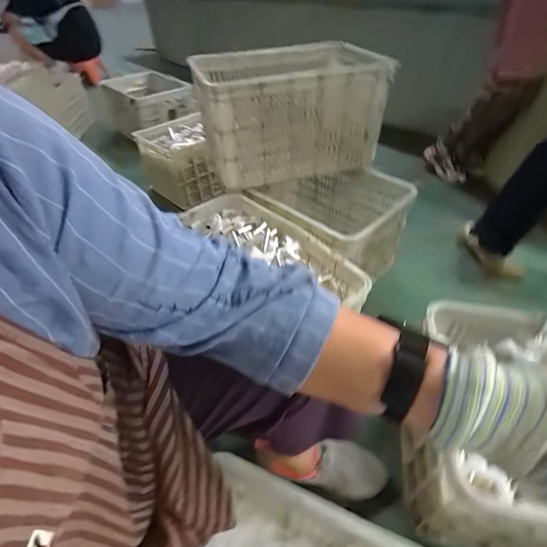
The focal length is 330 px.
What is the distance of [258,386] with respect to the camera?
1.248 feet

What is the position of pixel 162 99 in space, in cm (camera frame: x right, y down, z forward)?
(-58.7, -91.7, 172.2)

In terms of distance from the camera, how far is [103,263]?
222 mm

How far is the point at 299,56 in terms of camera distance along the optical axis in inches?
40.08

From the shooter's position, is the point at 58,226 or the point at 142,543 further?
the point at 142,543

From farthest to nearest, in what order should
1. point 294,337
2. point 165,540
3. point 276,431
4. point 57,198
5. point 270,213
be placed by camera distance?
point 270,213 → point 276,431 → point 165,540 → point 294,337 → point 57,198

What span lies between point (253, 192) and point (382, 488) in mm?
798

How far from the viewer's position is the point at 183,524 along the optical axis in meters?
0.392

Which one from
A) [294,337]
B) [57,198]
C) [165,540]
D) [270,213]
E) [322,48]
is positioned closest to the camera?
[57,198]

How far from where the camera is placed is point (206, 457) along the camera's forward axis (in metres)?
0.404

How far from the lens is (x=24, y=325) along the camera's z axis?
0.207m

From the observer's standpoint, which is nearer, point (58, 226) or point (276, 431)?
point (58, 226)

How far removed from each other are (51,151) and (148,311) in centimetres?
12.7

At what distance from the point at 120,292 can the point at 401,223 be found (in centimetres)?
91.2

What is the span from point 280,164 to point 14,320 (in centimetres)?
88.2

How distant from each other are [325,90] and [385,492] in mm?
975

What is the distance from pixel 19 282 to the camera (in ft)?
0.628

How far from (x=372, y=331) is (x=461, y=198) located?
1.591 metres

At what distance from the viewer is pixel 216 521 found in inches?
16.03

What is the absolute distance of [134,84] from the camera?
1.995 m

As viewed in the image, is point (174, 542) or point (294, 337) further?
point (174, 542)

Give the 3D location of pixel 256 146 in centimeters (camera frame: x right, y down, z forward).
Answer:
(-5.1, -37.2, 95.4)

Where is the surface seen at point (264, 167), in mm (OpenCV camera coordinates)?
(-27, -319, 984)
